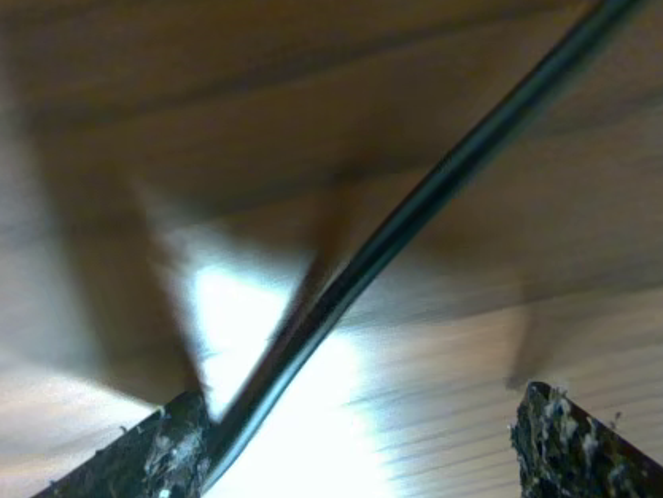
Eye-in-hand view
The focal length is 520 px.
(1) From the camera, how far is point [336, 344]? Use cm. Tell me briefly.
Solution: Roughly 9.4 cm from the viewpoint.
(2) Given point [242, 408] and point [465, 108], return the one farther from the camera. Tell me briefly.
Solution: That's point [242, 408].
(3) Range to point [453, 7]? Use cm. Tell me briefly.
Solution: 7.0 cm from the camera.
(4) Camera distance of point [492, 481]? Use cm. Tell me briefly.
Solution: Looks like 11.7 cm.
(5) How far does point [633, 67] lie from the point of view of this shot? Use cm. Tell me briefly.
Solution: The depth is 7.6 cm.
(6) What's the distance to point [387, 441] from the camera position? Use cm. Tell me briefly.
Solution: 10.7 cm.
